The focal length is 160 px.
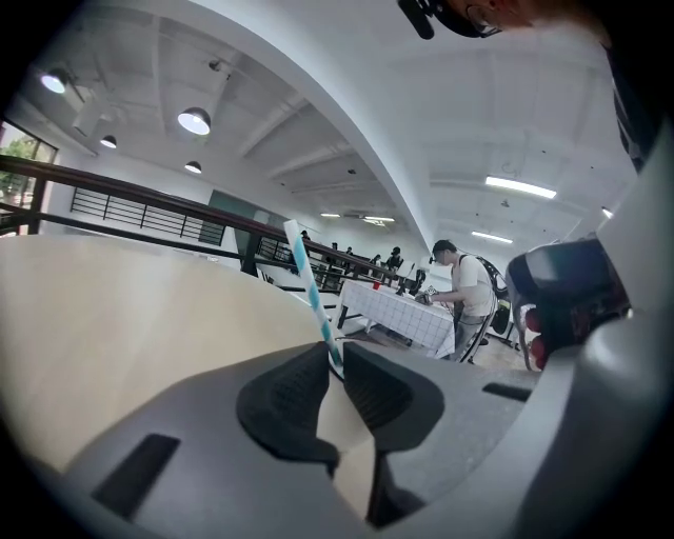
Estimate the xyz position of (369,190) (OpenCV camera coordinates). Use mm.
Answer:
(1045, -2481, 4712)

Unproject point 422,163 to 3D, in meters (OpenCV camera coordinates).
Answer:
(1.693, -2.043, 2.562)

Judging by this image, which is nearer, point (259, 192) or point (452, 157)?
point (452, 157)

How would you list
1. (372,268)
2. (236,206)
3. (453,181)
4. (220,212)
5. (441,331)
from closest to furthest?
1. (220,212)
2. (441,331)
3. (372,268)
4. (453,181)
5. (236,206)

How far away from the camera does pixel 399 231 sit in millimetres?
5709

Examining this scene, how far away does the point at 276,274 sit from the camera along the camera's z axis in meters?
4.75

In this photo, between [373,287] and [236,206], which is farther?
[236,206]

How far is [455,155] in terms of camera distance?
2196 millimetres

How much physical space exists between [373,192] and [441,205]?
2.12m

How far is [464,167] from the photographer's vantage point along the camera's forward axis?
2361 millimetres

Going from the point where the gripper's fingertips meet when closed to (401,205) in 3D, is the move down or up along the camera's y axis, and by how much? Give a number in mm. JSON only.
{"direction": "up", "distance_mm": 1079}

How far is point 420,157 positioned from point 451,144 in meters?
0.61

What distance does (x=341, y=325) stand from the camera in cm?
184.3

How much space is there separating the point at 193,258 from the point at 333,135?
3786 millimetres

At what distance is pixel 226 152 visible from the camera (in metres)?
4.09

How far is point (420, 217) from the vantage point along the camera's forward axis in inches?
121.01

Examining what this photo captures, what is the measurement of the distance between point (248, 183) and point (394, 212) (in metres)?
5.52

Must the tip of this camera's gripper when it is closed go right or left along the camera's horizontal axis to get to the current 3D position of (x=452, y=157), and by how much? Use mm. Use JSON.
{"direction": "right", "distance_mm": 2216}

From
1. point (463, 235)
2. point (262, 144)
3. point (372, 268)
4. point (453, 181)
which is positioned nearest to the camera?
point (372, 268)

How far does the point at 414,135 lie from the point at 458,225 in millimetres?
3774

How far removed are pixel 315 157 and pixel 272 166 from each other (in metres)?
2.03

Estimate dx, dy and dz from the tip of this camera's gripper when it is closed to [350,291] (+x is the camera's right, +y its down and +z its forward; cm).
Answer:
(11.4, 15.1, 126.9)

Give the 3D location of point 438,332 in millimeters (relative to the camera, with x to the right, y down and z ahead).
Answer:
(667, 421, 892)

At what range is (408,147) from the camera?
1965 mm

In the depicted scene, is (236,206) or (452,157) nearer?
(452,157)

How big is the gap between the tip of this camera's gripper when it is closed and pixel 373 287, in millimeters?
1286

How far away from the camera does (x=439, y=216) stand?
4524 mm
